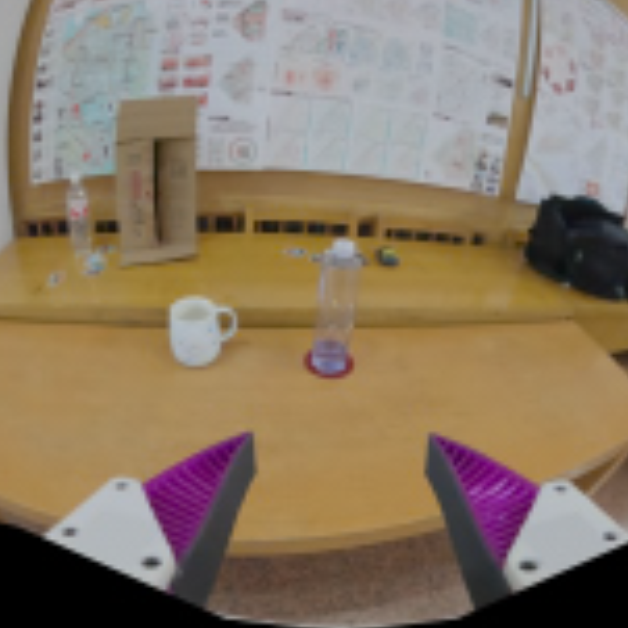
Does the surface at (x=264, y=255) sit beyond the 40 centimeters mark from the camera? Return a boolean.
true
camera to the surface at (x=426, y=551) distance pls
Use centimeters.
roughly 98.9 centimeters
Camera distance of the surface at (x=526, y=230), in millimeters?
roughly 1246 millimeters
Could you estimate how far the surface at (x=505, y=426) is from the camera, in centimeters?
roughly 54.6 centimeters
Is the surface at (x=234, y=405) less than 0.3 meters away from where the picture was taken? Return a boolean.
false
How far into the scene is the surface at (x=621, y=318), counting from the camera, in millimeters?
roughly 949 millimeters
